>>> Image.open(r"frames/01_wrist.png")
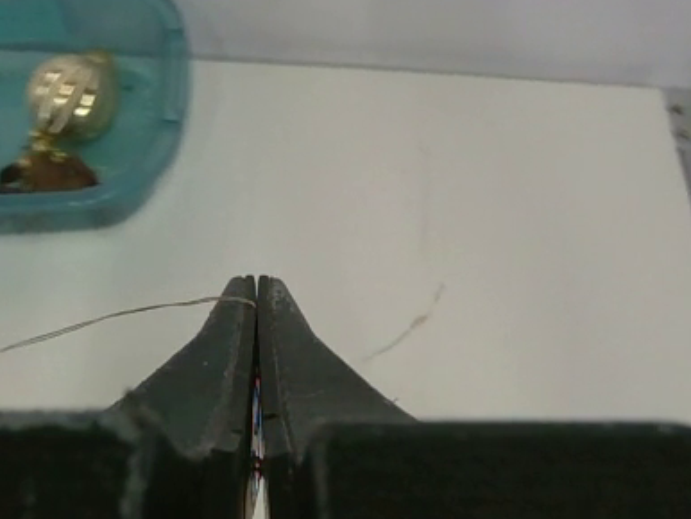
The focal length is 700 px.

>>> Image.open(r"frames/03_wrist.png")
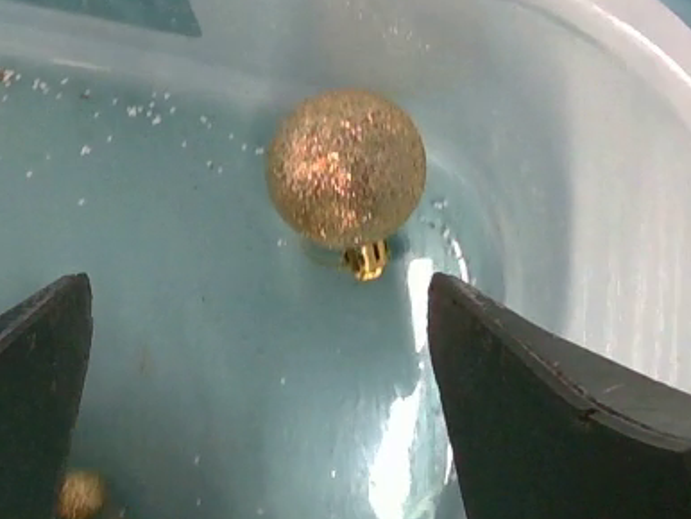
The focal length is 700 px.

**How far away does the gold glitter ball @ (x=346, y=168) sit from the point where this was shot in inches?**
6.1

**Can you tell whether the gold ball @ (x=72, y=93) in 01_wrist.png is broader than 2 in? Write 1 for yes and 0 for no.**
1

